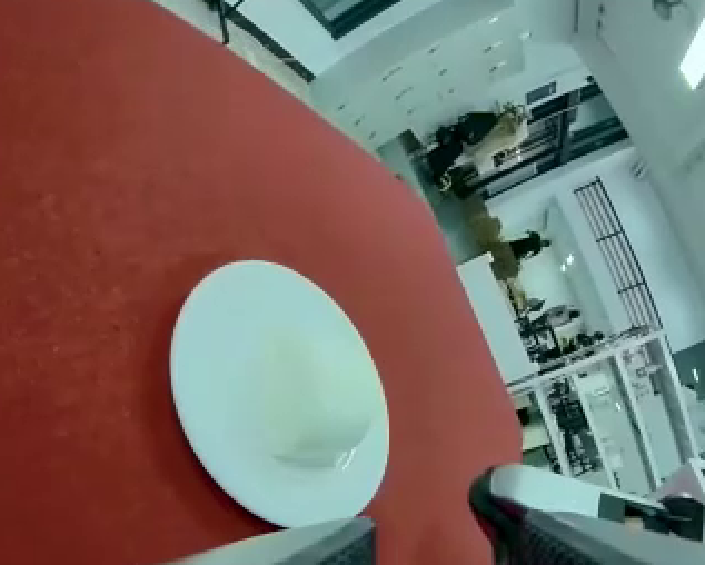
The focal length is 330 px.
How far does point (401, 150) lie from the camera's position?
11.270 ft

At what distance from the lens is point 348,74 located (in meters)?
2.682

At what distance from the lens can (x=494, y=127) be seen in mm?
3302

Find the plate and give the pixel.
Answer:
(279, 388)

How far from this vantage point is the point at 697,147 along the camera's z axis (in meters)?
1.719

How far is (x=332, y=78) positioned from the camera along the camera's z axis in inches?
108.27

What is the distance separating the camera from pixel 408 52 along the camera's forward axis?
7.966ft

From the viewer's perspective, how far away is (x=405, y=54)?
243.5 cm

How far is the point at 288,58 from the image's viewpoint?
8.360 feet
